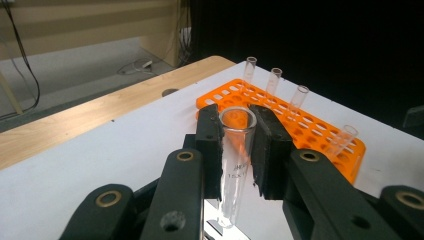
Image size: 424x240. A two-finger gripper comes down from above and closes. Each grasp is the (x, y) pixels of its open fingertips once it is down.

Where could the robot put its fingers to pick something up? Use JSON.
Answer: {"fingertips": [[324, 135], [355, 150]]}

